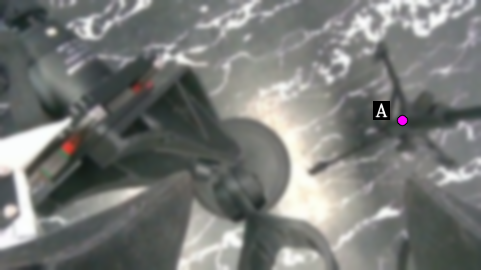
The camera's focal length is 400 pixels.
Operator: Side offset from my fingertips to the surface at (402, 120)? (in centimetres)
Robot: 10.3 centimetres right
